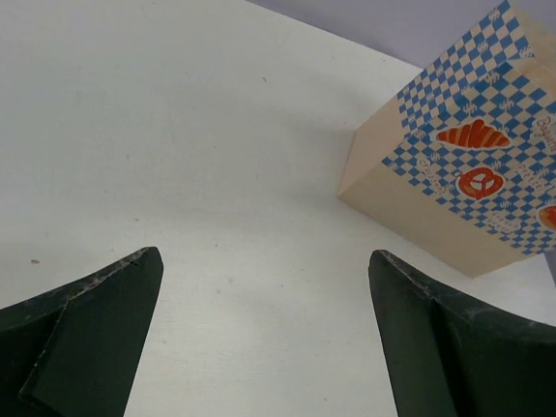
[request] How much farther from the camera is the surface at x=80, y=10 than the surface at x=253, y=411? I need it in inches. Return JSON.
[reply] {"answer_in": 4.4}
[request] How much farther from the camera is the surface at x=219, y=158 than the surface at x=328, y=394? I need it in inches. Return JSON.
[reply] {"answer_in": 2.7}
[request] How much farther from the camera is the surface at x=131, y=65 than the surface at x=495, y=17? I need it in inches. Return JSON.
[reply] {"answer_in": 3.6}
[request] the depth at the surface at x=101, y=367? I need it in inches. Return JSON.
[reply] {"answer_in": 4.0}
